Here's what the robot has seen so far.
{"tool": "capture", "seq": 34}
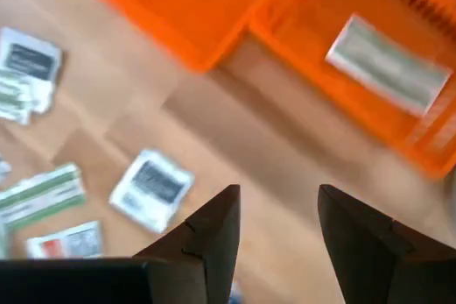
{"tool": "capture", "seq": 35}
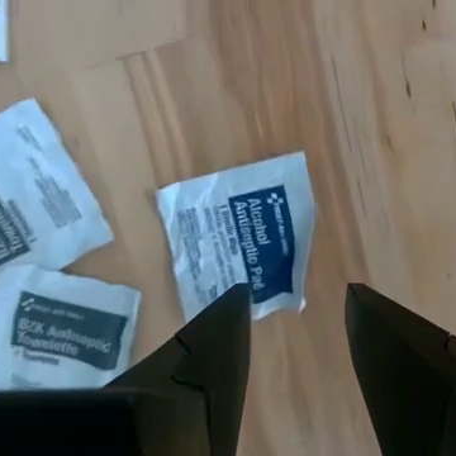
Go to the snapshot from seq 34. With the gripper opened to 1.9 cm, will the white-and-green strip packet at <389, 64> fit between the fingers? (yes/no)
no
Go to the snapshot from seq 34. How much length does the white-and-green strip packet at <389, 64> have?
8.5 cm
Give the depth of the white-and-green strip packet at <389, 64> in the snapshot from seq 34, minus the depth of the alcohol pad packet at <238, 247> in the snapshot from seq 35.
7.4 cm
